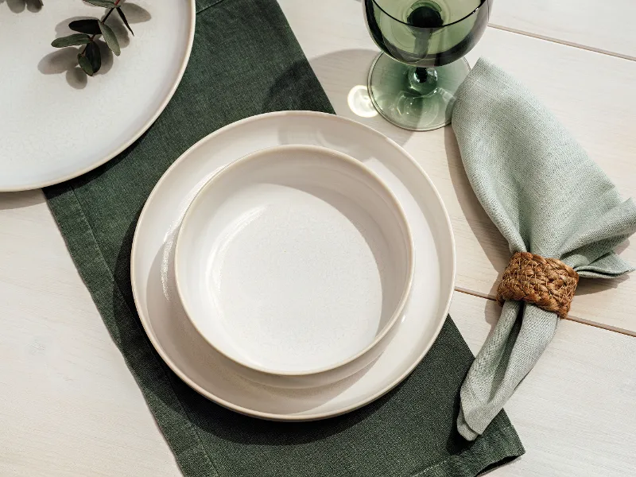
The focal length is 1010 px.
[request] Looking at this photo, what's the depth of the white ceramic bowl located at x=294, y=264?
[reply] 83.0 centimeters
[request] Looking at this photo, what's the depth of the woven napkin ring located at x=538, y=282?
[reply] 80.6 centimeters
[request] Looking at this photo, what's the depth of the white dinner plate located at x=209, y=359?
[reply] 80.1 centimeters
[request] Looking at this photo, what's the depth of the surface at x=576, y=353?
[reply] 83.6 centimeters
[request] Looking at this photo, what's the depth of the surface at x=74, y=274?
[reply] 86.5 centimeters
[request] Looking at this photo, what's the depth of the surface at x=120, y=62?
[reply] 89.6 centimeters
